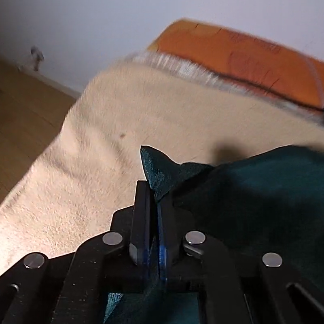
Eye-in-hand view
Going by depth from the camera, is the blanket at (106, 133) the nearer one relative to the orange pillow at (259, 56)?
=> Yes
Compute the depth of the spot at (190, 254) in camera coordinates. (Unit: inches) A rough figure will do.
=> I'd say 3 inches.
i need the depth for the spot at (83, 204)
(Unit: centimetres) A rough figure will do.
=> I'd say 16 centimetres.
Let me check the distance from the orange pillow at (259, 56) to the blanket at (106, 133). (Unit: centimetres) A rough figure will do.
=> Straight line: 16 centimetres.
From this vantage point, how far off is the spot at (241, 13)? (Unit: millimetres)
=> The camera is 224 millimetres from the spot at (241, 13).
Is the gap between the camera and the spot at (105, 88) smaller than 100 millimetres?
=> No
